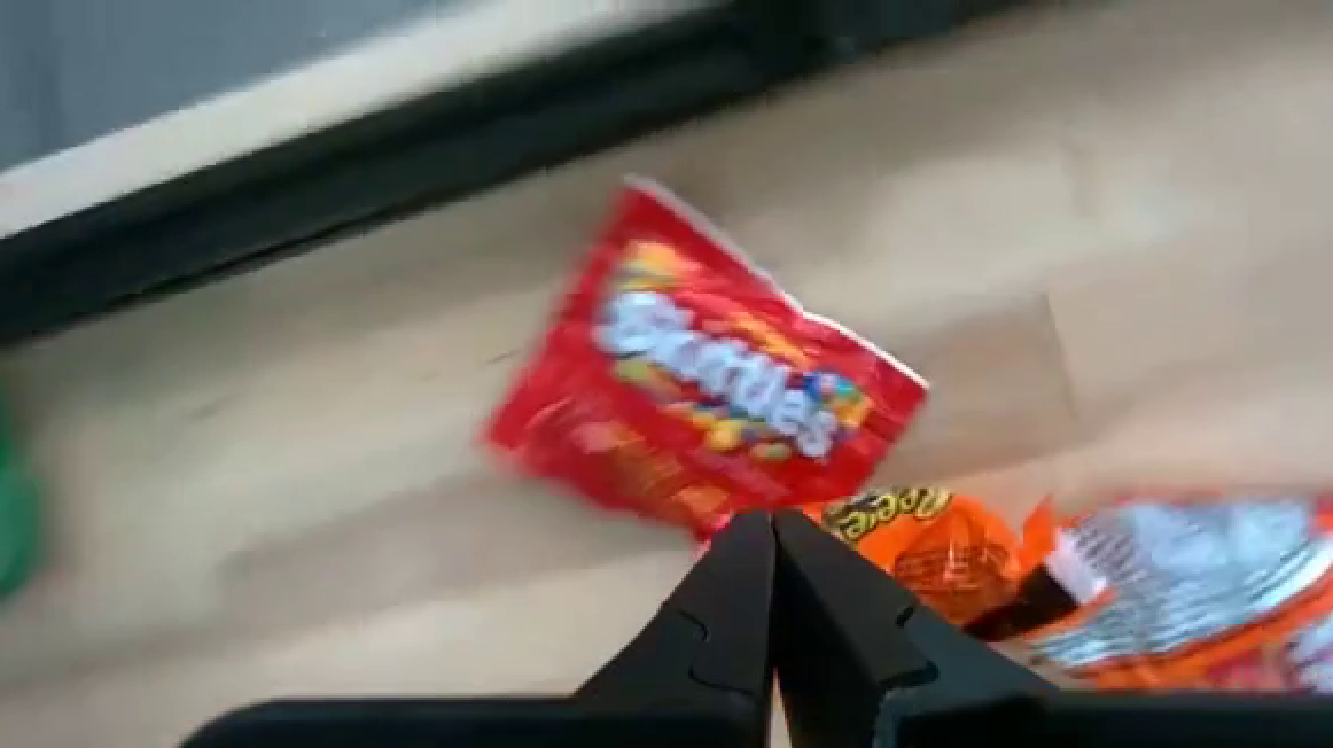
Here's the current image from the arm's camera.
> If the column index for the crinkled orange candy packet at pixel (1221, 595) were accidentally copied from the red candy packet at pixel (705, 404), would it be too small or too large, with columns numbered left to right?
too small
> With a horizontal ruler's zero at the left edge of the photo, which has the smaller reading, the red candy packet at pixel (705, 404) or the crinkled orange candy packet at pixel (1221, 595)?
the red candy packet
